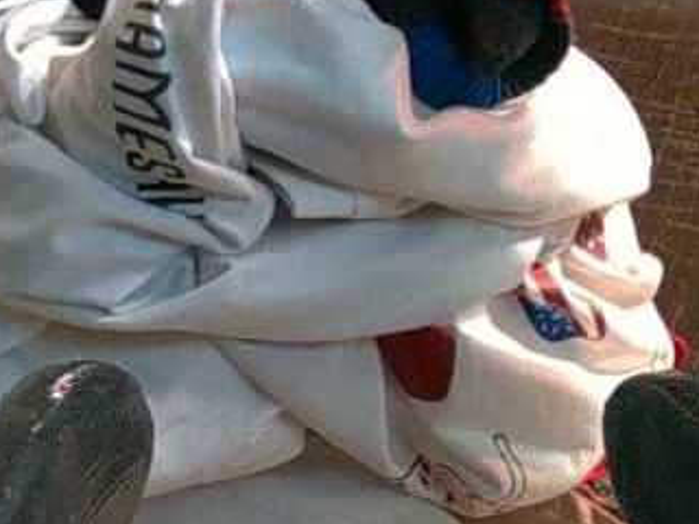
depth from camera for the surface at (654, 391)
Use a full sentence.
The photo places the surface at (654, 391) at a depth of 9.2 cm.
What's farther from the viewpoint: the surface at (372, 411) or the surface at (171, 215)? Use a full sentence.
Of the surface at (372, 411) and the surface at (171, 215), the one farther from the camera is the surface at (372, 411).
Which is further off, the surface at (516, 520) or the surface at (226, 182)? Use a full sentence.
Comparing the surface at (516, 520) with the surface at (226, 182), the object at greater depth is the surface at (516, 520).
What's the z-distance of the surface at (492, 378) from the camera? Use a full sentence.
The distance from the camera to the surface at (492, 378) is 25.0 cm.
Any idea how far the surface at (372, 411) is from the surface at (516, 520)? Use a full sentence.
Measured point to point, the surface at (372, 411) and the surface at (516, 520) are 7.0 cm apart.
Measure how far the surface at (171, 215) and the surface at (492, 378) are from each other. Use a full sentence.
The distance from the surface at (171, 215) to the surface at (492, 378) is 10.3 cm.
Distance from the surface at (226, 359) to the surface at (654, 391)? Use a full sentence.
The surface at (654, 391) and the surface at (226, 359) are 15.2 cm apart.
